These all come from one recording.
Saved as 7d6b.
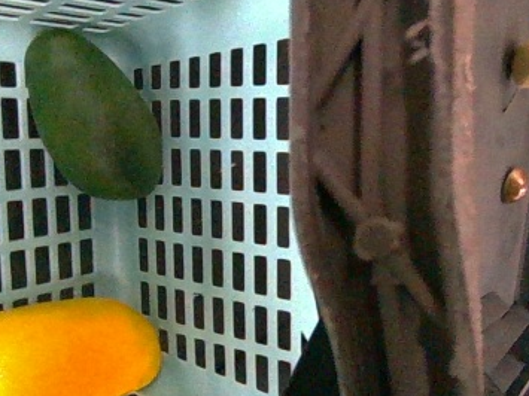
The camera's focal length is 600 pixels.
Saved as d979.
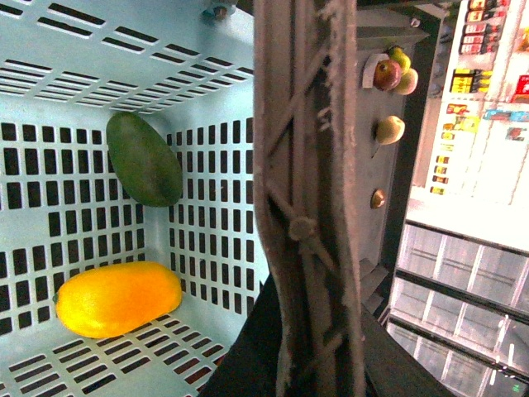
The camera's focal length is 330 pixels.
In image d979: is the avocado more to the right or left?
left
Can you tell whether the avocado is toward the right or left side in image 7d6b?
left
